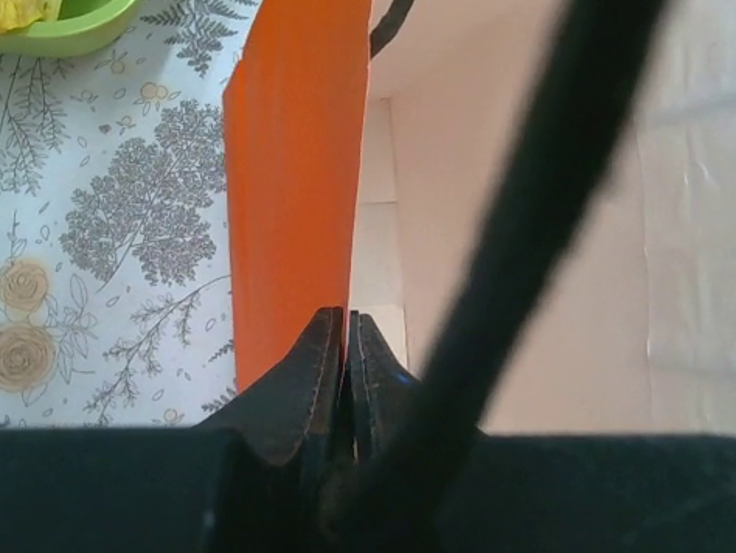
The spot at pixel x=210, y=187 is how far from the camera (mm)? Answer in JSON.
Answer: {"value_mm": 384}
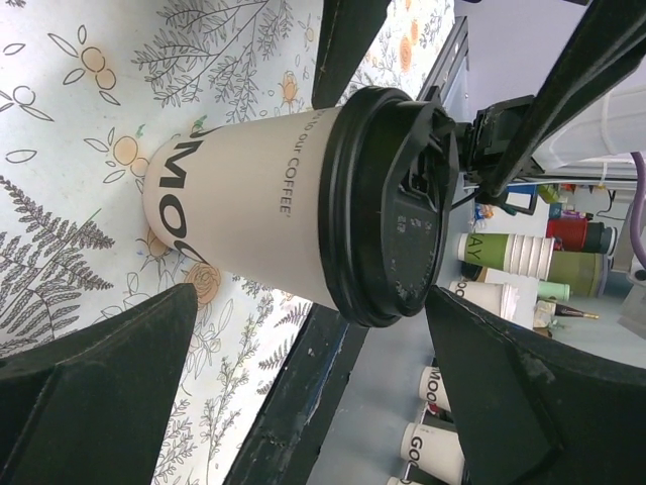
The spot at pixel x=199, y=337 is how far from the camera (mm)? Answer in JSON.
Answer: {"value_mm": 226}
